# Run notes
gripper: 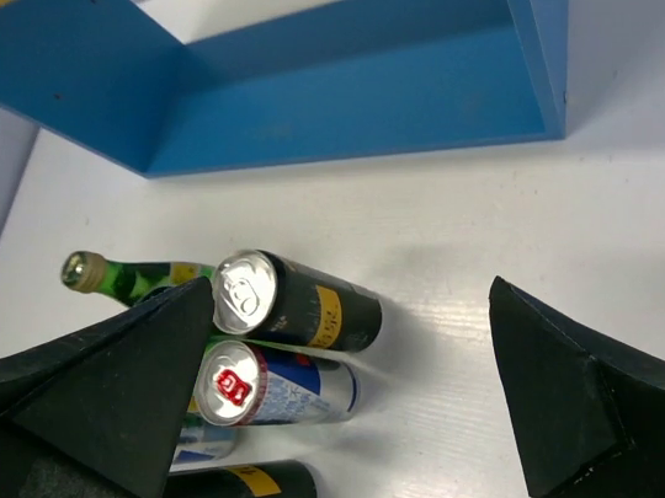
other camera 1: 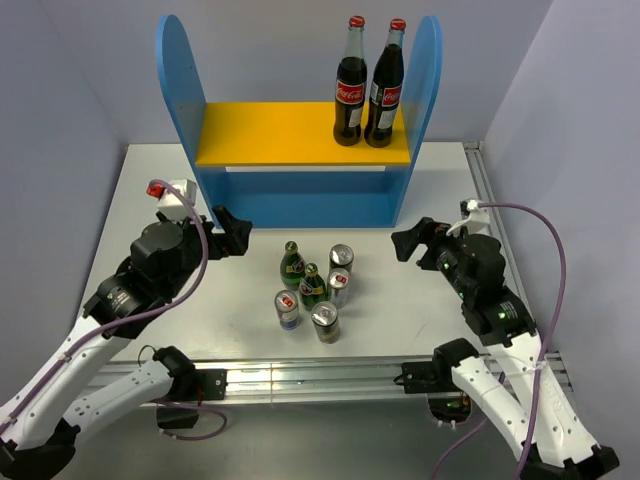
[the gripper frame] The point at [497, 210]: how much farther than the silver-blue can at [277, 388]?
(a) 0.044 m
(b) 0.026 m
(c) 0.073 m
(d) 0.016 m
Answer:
c
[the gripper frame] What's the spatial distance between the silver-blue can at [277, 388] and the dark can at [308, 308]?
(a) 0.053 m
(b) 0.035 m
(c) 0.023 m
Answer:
a
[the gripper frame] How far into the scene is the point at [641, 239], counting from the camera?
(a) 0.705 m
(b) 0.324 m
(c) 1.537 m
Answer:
b
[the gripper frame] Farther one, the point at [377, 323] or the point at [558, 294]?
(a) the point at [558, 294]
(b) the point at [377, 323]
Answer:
b
